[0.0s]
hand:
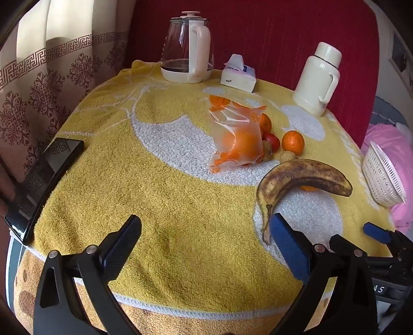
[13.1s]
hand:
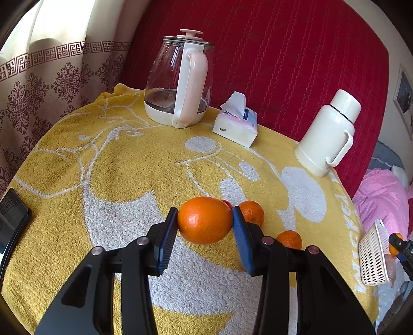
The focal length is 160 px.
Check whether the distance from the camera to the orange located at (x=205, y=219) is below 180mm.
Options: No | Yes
Yes

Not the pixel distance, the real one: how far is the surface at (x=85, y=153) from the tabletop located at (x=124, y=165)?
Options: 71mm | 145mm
71mm

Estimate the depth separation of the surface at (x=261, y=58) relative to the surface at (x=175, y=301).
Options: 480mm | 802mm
480mm

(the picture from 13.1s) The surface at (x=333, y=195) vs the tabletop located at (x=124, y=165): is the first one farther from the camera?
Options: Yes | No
Yes

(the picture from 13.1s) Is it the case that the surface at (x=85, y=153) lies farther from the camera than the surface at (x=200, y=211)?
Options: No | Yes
Yes

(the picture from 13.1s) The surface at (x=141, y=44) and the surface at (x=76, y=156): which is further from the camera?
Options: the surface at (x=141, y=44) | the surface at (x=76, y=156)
the surface at (x=141, y=44)

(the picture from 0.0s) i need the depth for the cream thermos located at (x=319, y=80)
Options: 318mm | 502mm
318mm

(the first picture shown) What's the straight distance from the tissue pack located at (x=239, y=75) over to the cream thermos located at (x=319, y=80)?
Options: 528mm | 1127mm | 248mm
248mm

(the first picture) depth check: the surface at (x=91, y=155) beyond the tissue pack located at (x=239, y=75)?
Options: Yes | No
No

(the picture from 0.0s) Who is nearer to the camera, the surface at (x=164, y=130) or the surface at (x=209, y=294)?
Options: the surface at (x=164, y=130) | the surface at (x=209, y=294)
the surface at (x=209, y=294)

